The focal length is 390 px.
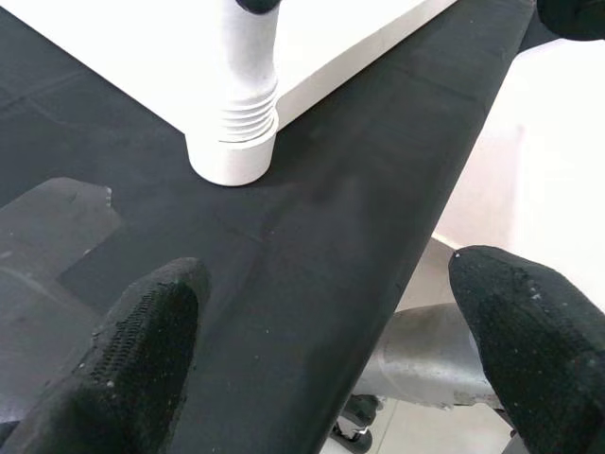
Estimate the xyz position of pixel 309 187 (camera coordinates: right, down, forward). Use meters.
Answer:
(0.002, -0.026, 0.258)

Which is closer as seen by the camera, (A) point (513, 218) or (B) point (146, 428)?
(B) point (146, 428)

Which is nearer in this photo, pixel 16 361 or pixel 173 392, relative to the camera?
pixel 173 392

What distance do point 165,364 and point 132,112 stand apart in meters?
0.251

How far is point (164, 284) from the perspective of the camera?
8.0 centimetres

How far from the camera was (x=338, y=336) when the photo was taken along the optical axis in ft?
0.660

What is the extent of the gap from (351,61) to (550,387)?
1.032 ft

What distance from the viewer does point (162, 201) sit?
0.771 feet

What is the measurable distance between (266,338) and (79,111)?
212 millimetres

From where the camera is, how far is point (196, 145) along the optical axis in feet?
0.733

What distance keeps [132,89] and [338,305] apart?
0.208m

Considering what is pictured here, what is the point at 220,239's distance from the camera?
22.5 cm

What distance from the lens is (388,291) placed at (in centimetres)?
22.2

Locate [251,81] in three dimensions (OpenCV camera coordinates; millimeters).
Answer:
(-26, -70, 185)

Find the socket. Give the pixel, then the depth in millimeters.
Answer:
(233,143), 216 millimeters

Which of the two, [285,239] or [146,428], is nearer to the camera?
[146,428]

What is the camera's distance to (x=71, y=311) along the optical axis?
7.48 inches

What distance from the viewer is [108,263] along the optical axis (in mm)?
208
